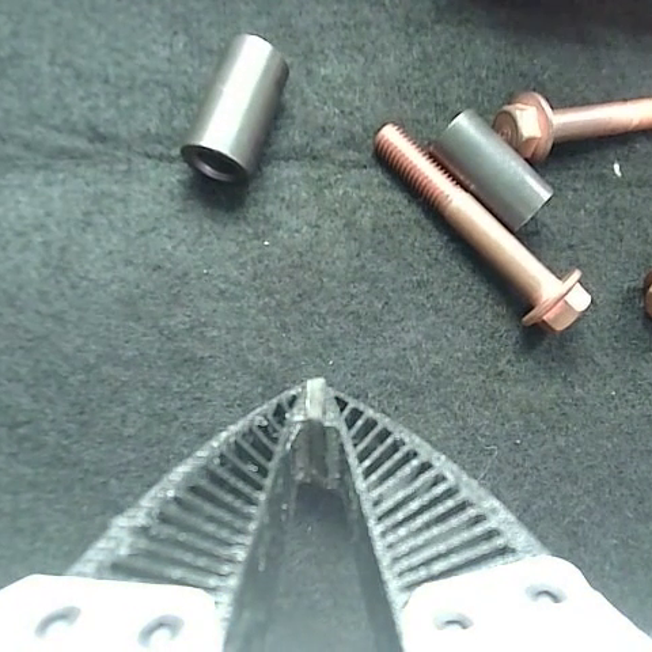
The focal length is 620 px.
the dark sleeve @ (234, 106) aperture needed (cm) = 1.8
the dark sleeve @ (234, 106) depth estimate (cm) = 14.9
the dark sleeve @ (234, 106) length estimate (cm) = 3.7
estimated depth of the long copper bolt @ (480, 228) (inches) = 6.5
